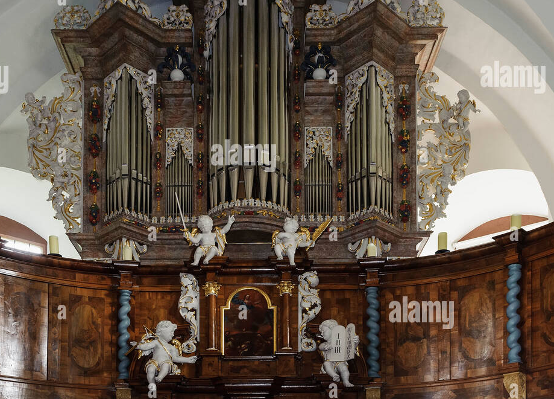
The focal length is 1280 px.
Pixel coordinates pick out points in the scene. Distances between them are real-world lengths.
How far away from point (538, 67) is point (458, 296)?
473cm

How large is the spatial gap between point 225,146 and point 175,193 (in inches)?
40.6

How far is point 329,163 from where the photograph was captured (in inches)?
742

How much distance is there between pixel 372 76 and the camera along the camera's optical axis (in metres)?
19.1

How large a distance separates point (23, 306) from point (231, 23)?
18.1ft

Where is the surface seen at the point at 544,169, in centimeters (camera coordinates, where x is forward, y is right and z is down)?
(2093, 435, -49)

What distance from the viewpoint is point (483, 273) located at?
16.3 metres

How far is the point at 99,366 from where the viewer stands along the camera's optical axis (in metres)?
16.8

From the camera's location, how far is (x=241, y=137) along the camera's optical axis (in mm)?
18421

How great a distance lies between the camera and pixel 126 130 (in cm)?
1883

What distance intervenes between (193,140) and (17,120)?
6121mm

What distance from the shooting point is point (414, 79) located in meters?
19.4

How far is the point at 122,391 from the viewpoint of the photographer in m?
16.6

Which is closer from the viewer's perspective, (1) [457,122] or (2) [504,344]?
(2) [504,344]

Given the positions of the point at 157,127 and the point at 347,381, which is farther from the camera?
the point at 157,127

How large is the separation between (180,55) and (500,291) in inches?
257

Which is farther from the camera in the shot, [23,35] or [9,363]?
[23,35]

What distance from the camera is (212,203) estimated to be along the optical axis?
18.1 meters

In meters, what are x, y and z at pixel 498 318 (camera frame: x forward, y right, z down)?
(15.93, 2.75, 1.47)

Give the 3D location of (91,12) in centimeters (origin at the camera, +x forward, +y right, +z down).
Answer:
(2075, -303, -305)

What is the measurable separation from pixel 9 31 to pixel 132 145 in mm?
3138
